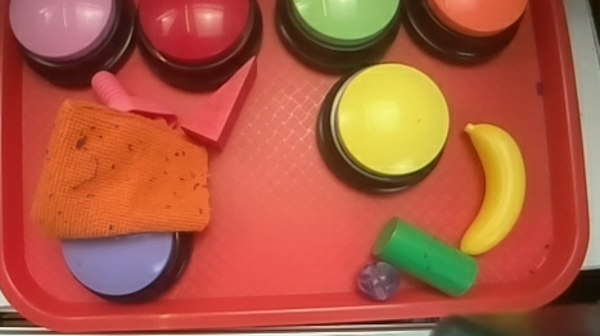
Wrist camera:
In the real world, how wide is the small purple ball near 377,280? Answer: 28mm
For my lab report, what is the width of the green cylinder near 427,257? Answer: 29mm
What is the distance between the red tray near 289,303 and the yellow button near 389,119, measured point to point? Answer: 134mm
Length of the green cylinder near 427,257 (longest side)? Answer: 66mm
Which is the far one, the orange cloth near 122,171 or the red tray near 289,303? Answer: The red tray
